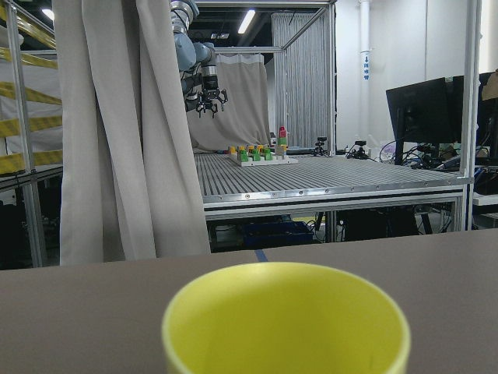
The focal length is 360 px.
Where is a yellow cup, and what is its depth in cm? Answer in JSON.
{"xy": [263, 317], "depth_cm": 15.8}
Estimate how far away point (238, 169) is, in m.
1.659
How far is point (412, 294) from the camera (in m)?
0.321
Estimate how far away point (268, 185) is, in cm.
115.4
